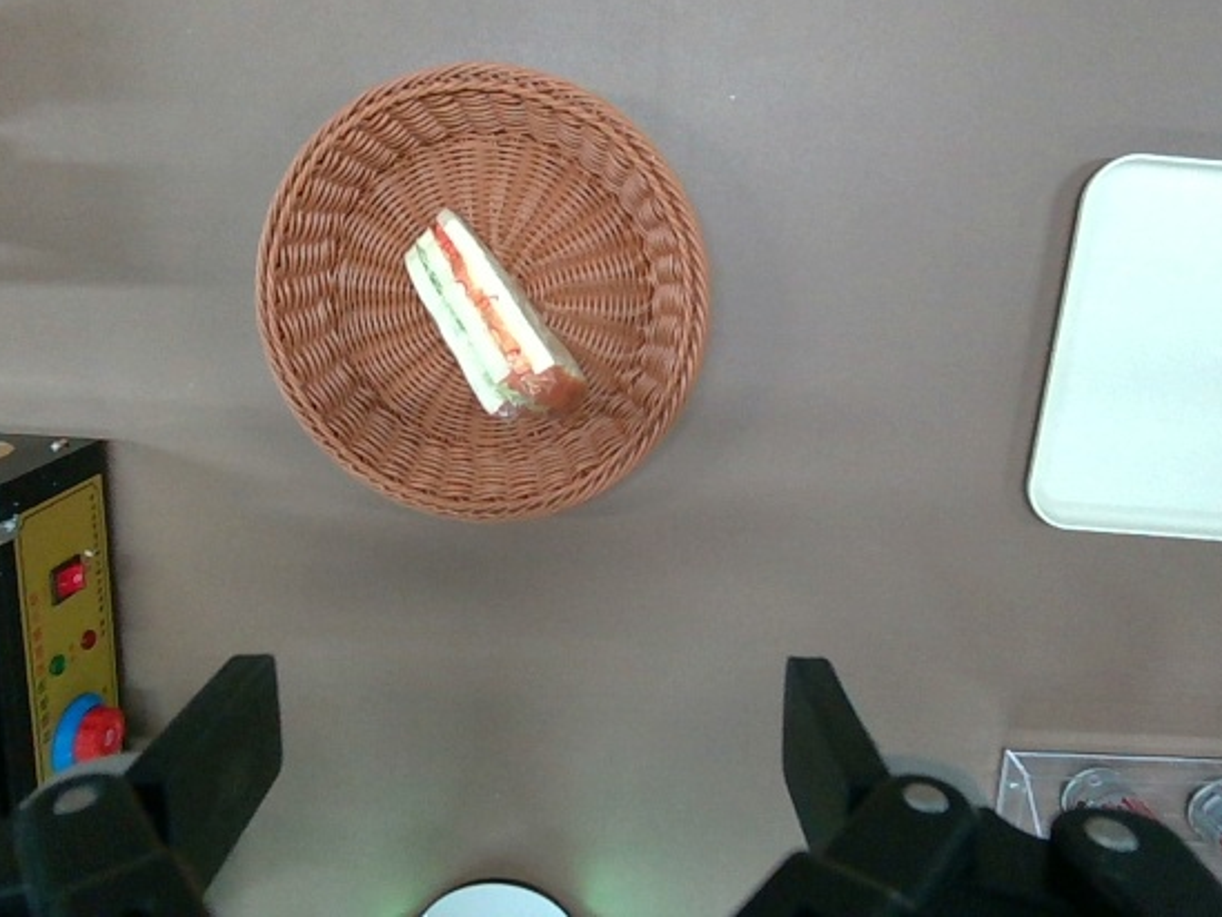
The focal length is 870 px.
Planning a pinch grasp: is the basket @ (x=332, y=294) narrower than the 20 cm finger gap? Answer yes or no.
no

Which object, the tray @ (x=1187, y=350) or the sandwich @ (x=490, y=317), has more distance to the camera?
the tray

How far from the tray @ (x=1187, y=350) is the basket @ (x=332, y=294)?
60.2 cm

